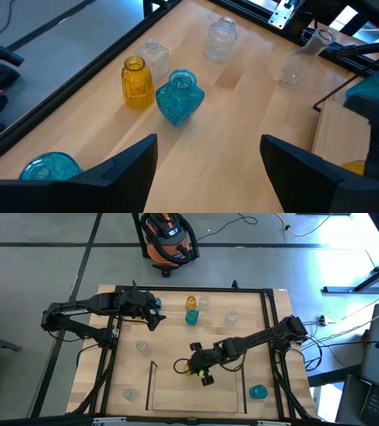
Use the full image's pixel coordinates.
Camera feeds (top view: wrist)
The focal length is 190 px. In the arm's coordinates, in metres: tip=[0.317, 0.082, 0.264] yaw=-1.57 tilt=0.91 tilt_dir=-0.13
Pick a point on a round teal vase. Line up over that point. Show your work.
Round teal vase: at (45, 167)
Spot straight below the gripper: (172, 198)
Gap right in the image ≈ -0.179 m
Gap up in the image ≈ 0.025 m
Image right, in the arm's axes = (cos(yaw), sin(yaw)) = (cos(-1.57), sin(-1.57)) = (0.001, -1.000)
Image up, in the arm's axes = (-sin(yaw), cos(yaw)) = (1.000, 0.001)
Move = gap right × image right + gap up × image up = -0.179 × (0.001, -1.000) + 0.025 × (1.000, 0.001) = (0.025, 0.179) m
Target = tip + move = (0.317, 0.082) + (0.025, 0.179) = (0.342, 0.261) m
Length of the move = √(0.025² + 0.179²) = 0.181 m
Lined up before moving (within 0.02 m)? 0.181 ≥ 0.02, so no
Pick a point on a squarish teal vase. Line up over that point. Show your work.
Squarish teal vase: at (179, 97)
Spot straight below the gripper: (172, 198)
Gap right in the image ≈ -0.003 m
Gap up in the image ≈ 0.148 m
Image right, in the arm's axes = (cos(yaw), sin(yaw)) = (cos(-1.57), sin(-1.57)) = (0.001, -1.000)
Image up, in the arm's axes = (-sin(yaw), cos(yaw)) = (1.000, 0.001)
Move = gap right × image right + gap up × image up = -0.003 × (0.001, -1.000) + 0.148 × (1.000, 0.001) = (0.148, 0.003) m
Target = tip + move = (0.317, 0.082) + (0.148, 0.003) = (0.465, 0.085) m
Length of the move = √(0.148² + 0.003²) = 0.148 m
Lined up before moving (within 0.02 m)? 0.148 ≥ 0.02, so no
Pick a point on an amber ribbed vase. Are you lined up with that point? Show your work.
Amber ribbed vase: at (137, 83)
Spot straight below the gripper: (172, 198)
Gap right in the image ≈ -0.080 m
Gap up in the image ≈ 0.185 m
Image right, in the arm's axes = (cos(yaw), sin(yaw)) = (cos(-1.57), sin(-1.57)) = (0.001, -1.000)
Image up, in the arm's axes = (-sin(yaw), cos(yaw)) = (1.000, 0.001)
Move = gap right × image right + gap up × image up = -0.080 × (0.001, -1.000) + 0.185 × (1.000, 0.001) = (0.185, 0.080) m
Target = tip + move = (0.317, 0.082) + (0.185, 0.080) = (0.502, 0.162) m
Length of the move = √(0.185² + 0.080²) = 0.202 m
Lined up (within 0.02 m)? 0.202 ≥ 0.02, so no
